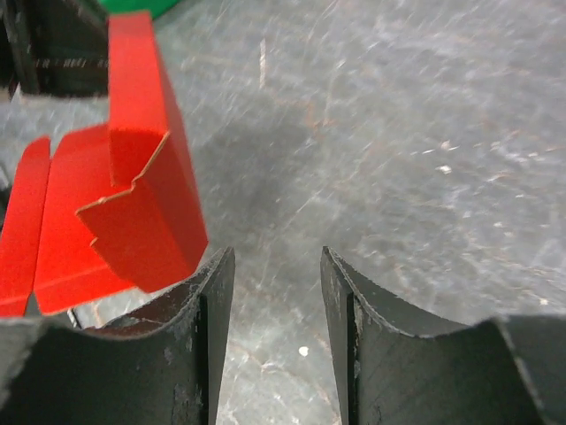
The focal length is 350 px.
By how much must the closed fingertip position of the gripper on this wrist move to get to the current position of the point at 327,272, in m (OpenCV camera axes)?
(0.020, 0.004, -0.017)

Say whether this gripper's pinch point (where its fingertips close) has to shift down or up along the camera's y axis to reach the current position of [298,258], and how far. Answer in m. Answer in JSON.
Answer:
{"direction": "down", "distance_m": 0.023}

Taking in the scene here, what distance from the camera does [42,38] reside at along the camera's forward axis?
196 millimetres

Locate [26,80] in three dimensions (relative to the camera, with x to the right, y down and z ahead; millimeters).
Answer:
(-149, -77, 199)

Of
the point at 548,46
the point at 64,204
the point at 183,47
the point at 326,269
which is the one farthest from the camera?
the point at 183,47

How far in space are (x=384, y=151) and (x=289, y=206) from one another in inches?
4.11

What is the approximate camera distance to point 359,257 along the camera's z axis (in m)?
0.299

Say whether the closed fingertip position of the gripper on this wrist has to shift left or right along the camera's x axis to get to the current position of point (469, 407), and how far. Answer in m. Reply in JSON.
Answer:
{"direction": "right", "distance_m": 0.025}

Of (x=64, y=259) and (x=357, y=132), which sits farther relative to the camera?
(x=357, y=132)

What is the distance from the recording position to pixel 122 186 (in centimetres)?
15.2

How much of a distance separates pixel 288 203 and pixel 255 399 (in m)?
0.170

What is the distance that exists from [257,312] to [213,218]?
10.1cm

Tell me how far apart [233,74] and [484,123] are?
0.879 feet

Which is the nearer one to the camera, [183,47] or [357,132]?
[357,132]

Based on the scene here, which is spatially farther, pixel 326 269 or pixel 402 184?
pixel 402 184

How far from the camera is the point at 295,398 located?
0.269m

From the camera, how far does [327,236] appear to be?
1.018ft

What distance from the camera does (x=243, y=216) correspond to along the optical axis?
33.2cm

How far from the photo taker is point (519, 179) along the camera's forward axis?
0.298m

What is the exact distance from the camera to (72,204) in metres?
0.227

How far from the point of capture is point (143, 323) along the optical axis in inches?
2.87

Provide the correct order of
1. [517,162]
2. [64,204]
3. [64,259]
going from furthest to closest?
[517,162] > [64,204] > [64,259]

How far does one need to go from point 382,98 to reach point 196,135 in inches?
7.83

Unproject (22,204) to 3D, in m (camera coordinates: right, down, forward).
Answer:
(-0.173, -0.005, 0.229)

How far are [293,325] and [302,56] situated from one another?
288mm

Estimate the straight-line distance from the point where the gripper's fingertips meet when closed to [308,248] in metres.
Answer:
0.163

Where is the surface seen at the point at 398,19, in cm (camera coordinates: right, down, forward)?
(13.0, -21.5, 38.2)
